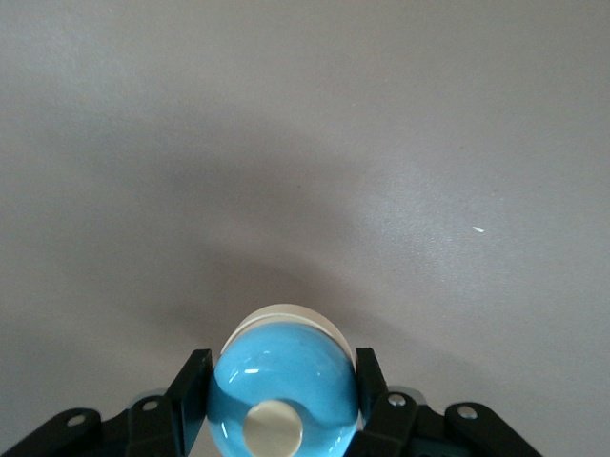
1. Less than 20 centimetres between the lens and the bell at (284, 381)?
yes
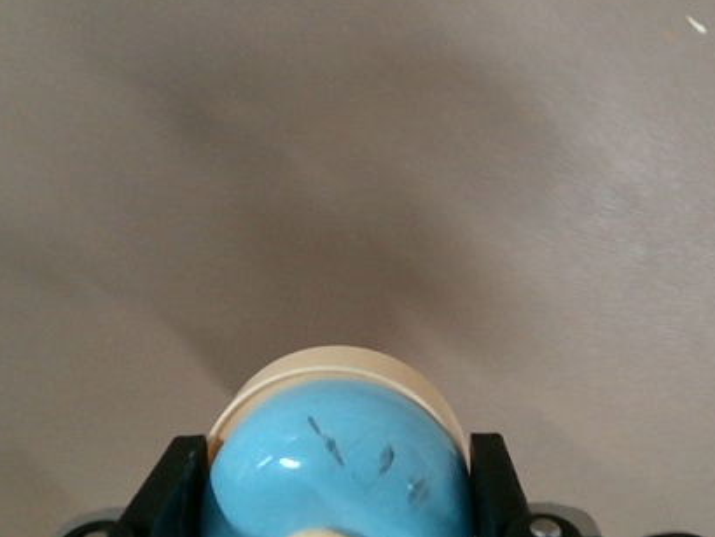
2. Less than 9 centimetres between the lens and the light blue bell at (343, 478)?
no
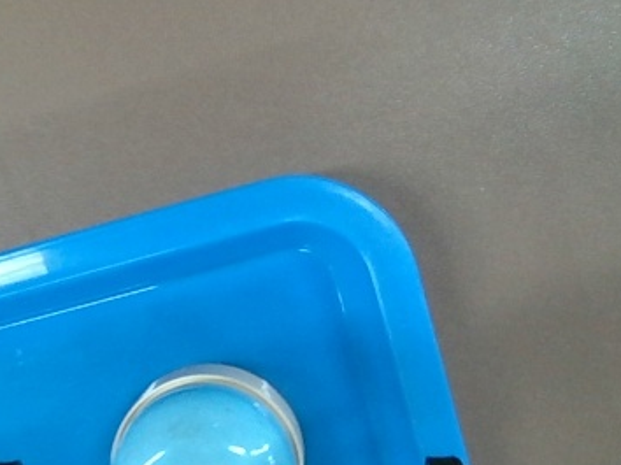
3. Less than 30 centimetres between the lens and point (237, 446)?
yes
